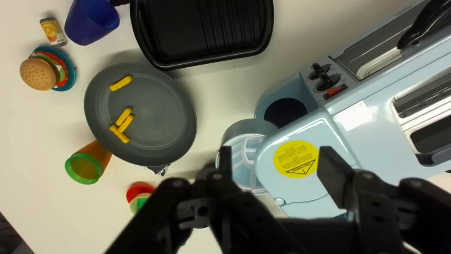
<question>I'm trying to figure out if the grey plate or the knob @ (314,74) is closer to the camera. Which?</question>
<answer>The knob</answer>
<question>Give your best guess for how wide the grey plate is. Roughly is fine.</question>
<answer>26 cm</answer>
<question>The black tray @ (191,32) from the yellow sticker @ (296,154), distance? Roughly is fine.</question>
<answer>32 cm</answer>
